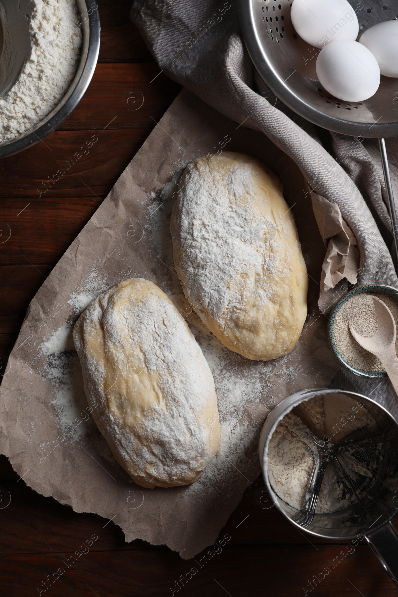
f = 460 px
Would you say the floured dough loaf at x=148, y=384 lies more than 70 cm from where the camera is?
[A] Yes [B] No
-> B
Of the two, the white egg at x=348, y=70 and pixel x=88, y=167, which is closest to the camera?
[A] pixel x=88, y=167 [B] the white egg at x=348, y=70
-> B
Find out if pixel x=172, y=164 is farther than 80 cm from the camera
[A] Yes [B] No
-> B
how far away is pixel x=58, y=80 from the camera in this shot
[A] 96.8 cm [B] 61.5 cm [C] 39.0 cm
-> C
